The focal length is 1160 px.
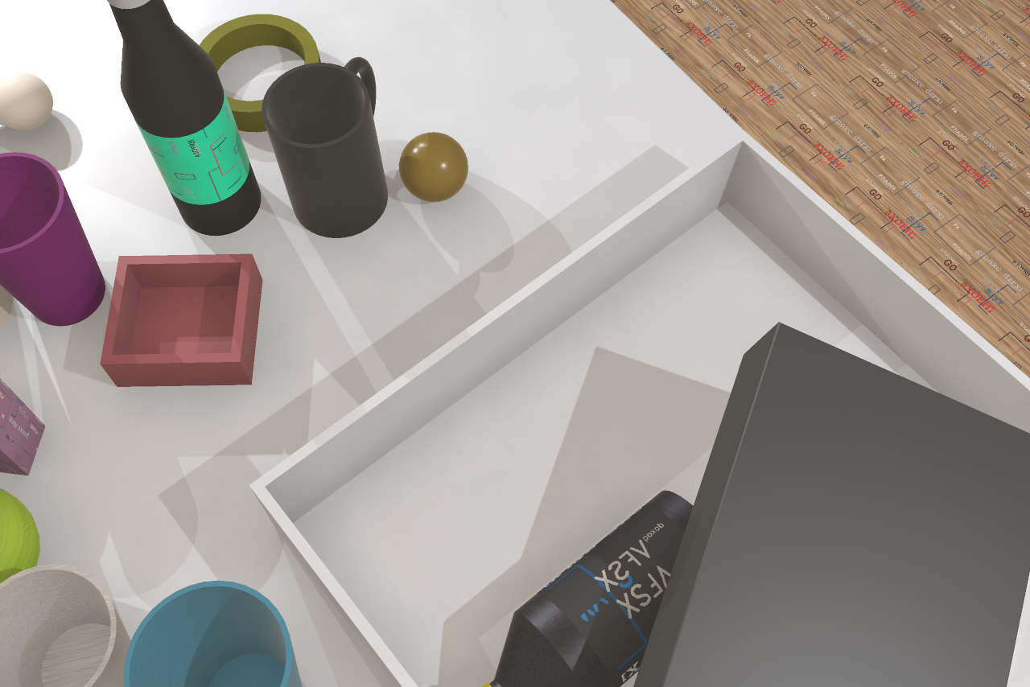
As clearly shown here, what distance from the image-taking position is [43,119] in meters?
0.875

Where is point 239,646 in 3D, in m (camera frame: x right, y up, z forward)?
(-0.163, -0.179, 0.687)

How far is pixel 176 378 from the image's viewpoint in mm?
776

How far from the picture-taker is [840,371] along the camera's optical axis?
0.646 meters

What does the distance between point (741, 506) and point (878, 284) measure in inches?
8.85

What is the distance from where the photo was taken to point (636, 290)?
81.2 cm

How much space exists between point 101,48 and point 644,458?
0.546 meters

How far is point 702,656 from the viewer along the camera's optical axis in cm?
57.6

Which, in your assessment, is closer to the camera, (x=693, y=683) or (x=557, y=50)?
(x=693, y=683)

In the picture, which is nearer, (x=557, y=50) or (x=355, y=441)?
(x=355, y=441)

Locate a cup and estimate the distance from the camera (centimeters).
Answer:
(52,255), 73.3 centimeters

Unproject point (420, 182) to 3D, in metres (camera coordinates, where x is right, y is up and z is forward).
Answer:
(-0.067, 0.114, 0.817)

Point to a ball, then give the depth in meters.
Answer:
(433, 166), 0.812 meters

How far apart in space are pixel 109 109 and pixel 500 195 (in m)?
0.316

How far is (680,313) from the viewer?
80.3 centimetres

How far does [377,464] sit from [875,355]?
34.2 centimetres

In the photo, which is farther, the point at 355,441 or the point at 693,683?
the point at 355,441

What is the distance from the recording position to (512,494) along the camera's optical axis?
29.28 inches

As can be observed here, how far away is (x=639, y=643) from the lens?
2.106ft
